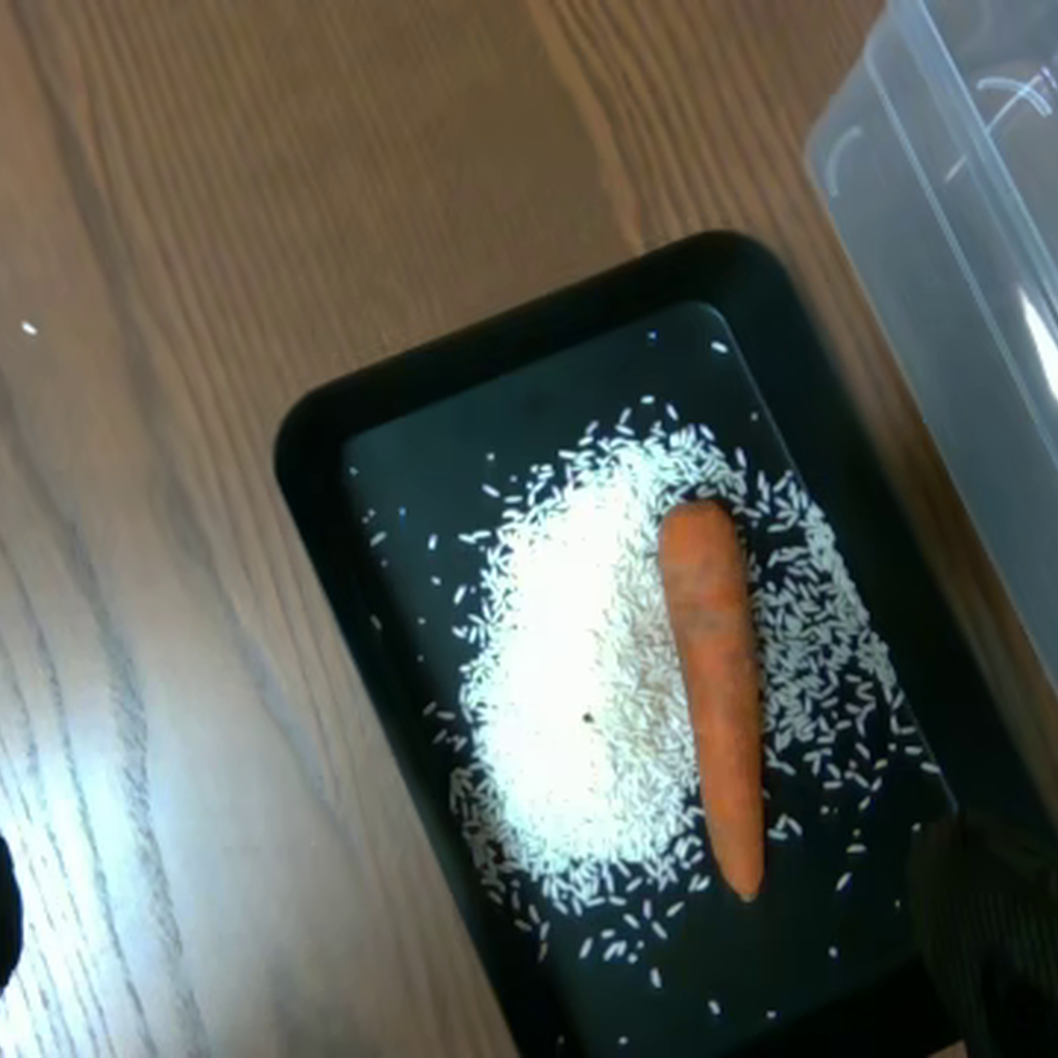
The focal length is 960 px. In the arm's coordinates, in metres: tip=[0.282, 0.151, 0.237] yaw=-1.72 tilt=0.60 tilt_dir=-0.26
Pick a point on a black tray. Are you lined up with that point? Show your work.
Black tray: at (462, 412)
Where the gripper would land if lowered straight down: (404, 724)
Error right in the image ≈ 0.020 m
Error up in the image ≈ 0.113 m
Image right, in the arm's axes = (cos(yaw), sin(yaw)) = (cos(-1.72), sin(-1.72)) = (-0.149, -0.989)
Image up, in the arm's axes = (-sin(yaw), cos(yaw)) = (0.989, -0.149)
Move = error right × image right + error up × image up = 0.020 × (-0.149, -0.989) + 0.113 × (0.989, -0.149) = (0.109, -0.037) m
Target = tip + move = (0.282, 0.151) + (0.109, -0.037) = (0.391, 0.114) m
Length of the move = √(0.109² + (-0.037)²) = 0.115 m
Lined up (within 0.02 m)? 0.115 ≥ 0.02, so no
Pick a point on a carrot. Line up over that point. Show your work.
Carrot: at (703, 562)
Where the gripper would land if lowered straight down: (404, 724)
Error right in the image ≈ 0.101 m
Error up in the image ≈ 0.056 m
Image right, in the arm's axes = (cos(yaw), sin(yaw)) = (cos(-1.72), sin(-1.72)) = (-0.149, -0.989)
Image up, in the arm's axes = (-sin(yaw), cos(yaw)) = (0.989, -0.149)
Move = error right × image right + error up × image up = 0.101 × (-0.149, -0.989) + 0.056 × (0.989, -0.149) = (0.040, -0.108) m
Target = tip + move = (0.282, 0.151) + (0.040, -0.108) = (0.322, 0.043) m
Length of the move = √(0.040² + (-0.108)²) = 0.115 m
Already lined up (within 0.02 m)? 0.115 ≥ 0.02, so no
